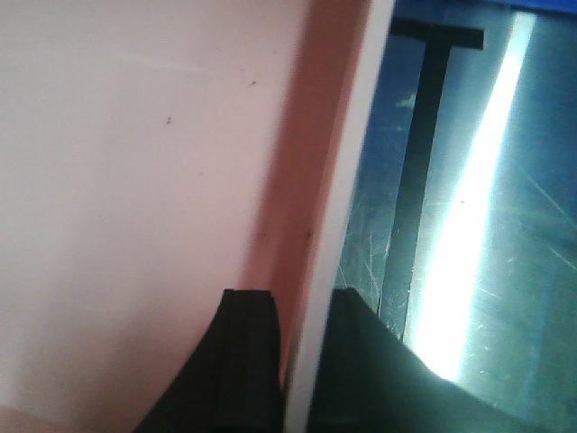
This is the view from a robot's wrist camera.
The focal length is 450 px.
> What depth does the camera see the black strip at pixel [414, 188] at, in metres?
Maybe 0.301 metres.
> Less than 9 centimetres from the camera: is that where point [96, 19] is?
No.
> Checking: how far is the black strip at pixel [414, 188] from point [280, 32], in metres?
~0.152 metres
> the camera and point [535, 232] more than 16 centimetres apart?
Yes.
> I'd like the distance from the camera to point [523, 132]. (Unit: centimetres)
31.1 centimetres, roughly.
